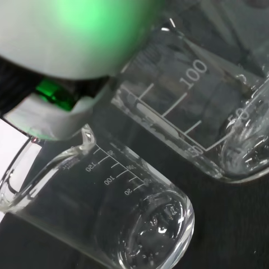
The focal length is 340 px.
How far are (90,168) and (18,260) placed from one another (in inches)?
7.57

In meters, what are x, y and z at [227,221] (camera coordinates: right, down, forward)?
(0.051, 0.048, 0.190)

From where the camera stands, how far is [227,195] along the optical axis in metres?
0.202

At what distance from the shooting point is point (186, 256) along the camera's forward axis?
0.640ft

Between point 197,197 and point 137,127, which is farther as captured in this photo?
point 137,127

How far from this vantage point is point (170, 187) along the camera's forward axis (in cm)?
21.8

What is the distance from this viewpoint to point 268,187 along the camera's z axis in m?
0.185

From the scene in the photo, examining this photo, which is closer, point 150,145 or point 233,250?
point 233,250

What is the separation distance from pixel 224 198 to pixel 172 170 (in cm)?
6.1

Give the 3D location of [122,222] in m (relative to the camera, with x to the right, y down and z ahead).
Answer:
(-0.009, 0.060, 0.233)

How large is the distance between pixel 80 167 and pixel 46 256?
5.43 inches

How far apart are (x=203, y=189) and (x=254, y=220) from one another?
45 millimetres

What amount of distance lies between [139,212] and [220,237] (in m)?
0.065

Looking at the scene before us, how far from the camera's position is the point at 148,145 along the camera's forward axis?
305 mm

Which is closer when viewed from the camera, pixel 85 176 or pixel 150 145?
pixel 85 176

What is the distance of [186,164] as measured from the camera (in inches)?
9.72

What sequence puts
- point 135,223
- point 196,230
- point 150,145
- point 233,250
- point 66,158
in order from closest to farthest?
point 66,158 → point 233,250 → point 196,230 → point 135,223 → point 150,145

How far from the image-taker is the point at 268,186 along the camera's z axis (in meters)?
0.185

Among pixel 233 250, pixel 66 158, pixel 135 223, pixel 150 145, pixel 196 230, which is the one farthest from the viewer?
pixel 150 145

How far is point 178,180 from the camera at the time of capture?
0.798 feet

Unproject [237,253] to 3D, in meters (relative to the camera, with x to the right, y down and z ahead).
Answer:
(0.051, 0.060, 0.173)

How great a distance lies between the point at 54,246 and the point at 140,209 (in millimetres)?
124

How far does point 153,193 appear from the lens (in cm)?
22.9
